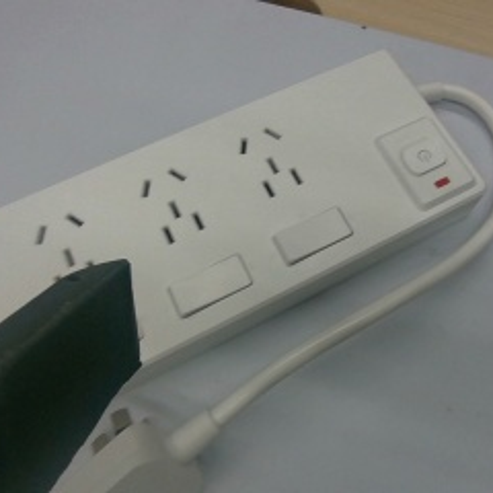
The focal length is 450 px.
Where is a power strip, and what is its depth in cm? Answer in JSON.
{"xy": [266, 200], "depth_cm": 18.2}
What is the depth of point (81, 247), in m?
0.173
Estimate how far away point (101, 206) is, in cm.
17.9
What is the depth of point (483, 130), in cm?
22.6
